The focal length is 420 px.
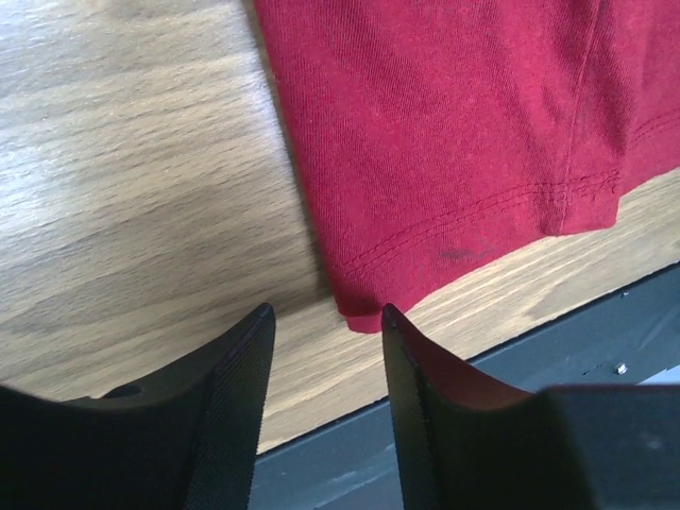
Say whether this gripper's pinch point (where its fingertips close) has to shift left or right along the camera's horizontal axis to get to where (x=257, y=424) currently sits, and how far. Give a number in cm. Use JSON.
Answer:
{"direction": "left", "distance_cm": 1.8}

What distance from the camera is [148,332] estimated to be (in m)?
0.136

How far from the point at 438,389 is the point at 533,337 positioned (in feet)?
0.612

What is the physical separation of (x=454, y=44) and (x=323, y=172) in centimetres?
5.4

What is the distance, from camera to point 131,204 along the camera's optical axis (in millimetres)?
113

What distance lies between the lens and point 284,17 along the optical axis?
0.100 m

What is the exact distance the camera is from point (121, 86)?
0.098m

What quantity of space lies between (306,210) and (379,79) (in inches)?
1.79

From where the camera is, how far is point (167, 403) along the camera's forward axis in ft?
0.211

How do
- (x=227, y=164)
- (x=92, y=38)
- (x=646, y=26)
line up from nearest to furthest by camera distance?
(x=92, y=38) → (x=227, y=164) → (x=646, y=26)

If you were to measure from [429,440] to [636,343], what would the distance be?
11.77 inches

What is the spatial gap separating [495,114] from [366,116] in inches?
1.92

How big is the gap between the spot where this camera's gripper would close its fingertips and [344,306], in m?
0.010

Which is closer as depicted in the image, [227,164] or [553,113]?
[227,164]

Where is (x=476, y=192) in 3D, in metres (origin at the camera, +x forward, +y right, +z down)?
(0.153, 0.049, -0.025)

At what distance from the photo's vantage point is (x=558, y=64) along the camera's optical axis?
0.139 m

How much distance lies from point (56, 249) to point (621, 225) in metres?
0.242

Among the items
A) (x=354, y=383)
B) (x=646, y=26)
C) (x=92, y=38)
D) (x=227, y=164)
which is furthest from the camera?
(x=354, y=383)

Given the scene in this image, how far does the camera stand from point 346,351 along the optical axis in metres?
0.180

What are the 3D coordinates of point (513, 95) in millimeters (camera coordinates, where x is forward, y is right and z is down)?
(138, 57, -55)

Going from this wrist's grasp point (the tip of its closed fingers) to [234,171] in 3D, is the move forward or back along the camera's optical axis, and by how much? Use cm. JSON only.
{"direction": "back", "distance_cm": 3.0}

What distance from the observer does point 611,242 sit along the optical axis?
216mm

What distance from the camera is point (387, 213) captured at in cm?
14.2

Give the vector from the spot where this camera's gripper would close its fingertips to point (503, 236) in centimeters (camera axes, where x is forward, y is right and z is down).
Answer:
(1.8, 7.1, -2.8)

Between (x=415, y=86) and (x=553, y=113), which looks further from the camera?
(x=553, y=113)

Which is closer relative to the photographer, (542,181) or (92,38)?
(92,38)

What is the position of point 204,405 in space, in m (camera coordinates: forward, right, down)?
(0.077, -0.026, 0.027)
